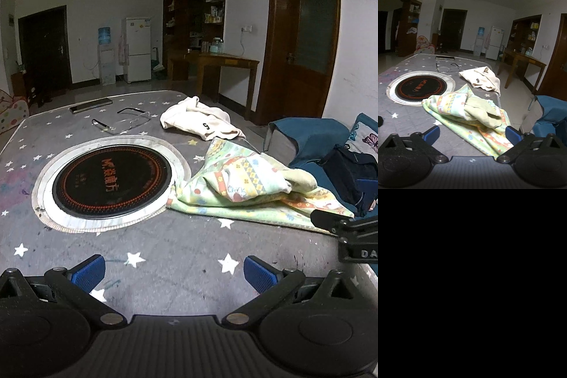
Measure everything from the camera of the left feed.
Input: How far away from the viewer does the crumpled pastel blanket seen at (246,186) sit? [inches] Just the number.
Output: 11.1
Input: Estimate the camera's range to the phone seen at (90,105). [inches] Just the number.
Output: 28.0
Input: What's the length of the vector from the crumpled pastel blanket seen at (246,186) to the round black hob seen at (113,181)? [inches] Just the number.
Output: 9.3
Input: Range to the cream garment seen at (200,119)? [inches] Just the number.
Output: 20.8
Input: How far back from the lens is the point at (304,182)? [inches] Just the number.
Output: 10.7
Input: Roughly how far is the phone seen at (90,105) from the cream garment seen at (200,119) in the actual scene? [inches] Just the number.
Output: 18.0
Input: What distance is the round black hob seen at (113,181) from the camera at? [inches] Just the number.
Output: 14.9
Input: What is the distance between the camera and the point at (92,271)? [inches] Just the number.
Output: 4.3
